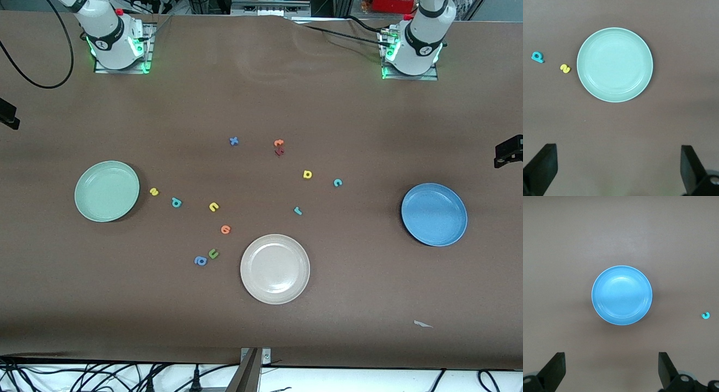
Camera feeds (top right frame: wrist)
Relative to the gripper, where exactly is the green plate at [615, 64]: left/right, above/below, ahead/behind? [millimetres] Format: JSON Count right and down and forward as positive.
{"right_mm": -38, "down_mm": -35, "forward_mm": 410}

